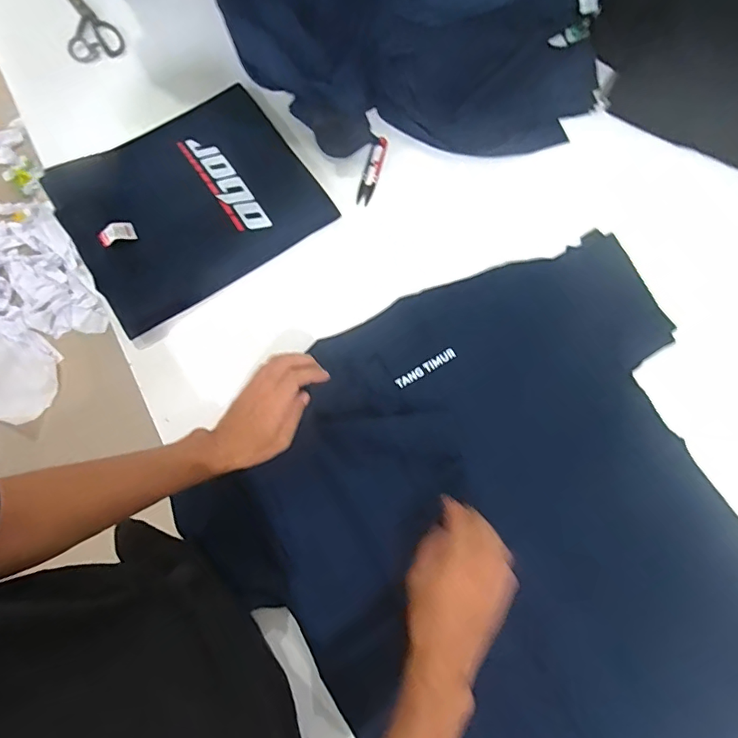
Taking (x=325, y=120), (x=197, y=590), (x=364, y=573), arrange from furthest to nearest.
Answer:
(x=325, y=120) > (x=364, y=573) > (x=197, y=590)

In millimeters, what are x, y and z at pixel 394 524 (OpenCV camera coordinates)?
(30, 177, 545)

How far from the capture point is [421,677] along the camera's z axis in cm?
41.9

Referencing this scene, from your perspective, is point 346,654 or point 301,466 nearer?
point 346,654

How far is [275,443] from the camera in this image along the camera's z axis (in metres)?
0.542

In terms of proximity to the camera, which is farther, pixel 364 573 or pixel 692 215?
pixel 692 215

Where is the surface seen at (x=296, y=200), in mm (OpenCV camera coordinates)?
(-106, -245, 697)

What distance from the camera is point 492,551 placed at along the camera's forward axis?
47.7 centimetres

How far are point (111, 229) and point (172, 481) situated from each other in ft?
1.292

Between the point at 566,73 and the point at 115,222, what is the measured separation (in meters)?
0.714

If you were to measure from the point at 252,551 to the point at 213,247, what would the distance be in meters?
0.414

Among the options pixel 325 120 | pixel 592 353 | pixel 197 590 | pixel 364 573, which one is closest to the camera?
pixel 197 590

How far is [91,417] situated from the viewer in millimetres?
1557

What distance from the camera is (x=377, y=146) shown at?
2.381 ft

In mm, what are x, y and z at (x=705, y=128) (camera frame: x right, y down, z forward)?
(532, -380, 748)

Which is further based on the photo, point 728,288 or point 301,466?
point 728,288

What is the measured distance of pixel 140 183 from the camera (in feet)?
2.287

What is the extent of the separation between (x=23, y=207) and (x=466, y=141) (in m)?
1.712

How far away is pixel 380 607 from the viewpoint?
0.515m

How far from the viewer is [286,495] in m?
0.556

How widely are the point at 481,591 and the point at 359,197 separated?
543 mm

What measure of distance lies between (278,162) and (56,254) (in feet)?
4.473

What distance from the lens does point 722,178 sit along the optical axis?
0.735 m
